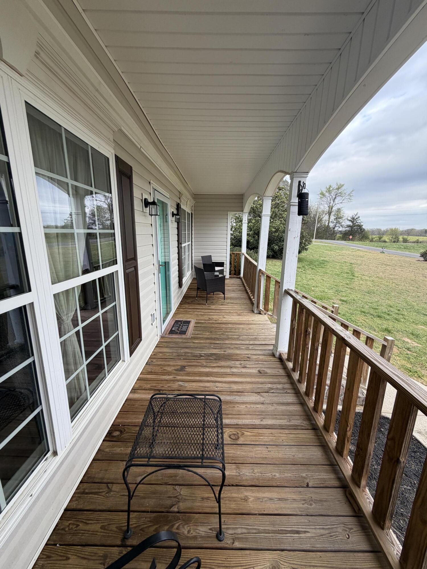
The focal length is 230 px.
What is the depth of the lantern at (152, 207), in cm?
257.3
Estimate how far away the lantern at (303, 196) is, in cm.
235.4
